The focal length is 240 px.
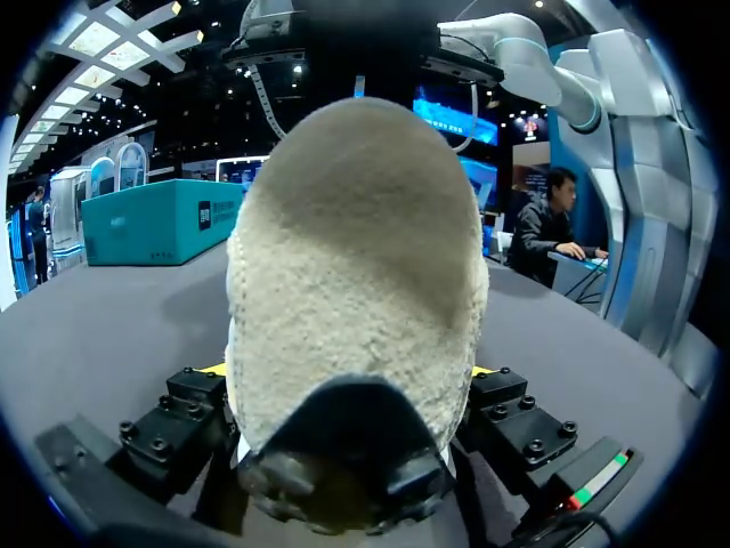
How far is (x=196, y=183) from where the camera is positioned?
33.9 cm

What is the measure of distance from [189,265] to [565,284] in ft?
4.49

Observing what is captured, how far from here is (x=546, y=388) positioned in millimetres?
114

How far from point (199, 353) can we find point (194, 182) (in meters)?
0.34

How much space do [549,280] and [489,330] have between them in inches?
48.05

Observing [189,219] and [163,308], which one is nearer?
[163,308]

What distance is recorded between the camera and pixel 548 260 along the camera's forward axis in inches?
37.86

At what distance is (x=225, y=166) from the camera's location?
435.8cm

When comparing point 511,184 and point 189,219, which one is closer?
point 189,219

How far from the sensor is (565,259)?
2.642 feet

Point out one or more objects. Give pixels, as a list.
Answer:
- shoe (355, 287)

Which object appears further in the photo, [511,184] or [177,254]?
[511,184]

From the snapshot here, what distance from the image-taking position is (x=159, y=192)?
0.880 ft

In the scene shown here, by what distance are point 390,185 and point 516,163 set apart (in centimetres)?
471.5

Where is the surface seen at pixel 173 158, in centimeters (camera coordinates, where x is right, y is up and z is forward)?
(-429.6, 269.6, 394.3)

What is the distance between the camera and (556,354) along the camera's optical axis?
5.88 inches

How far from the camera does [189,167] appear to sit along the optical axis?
13.585 ft

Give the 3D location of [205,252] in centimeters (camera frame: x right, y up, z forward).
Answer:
(-29.3, 4.0, 40.0)
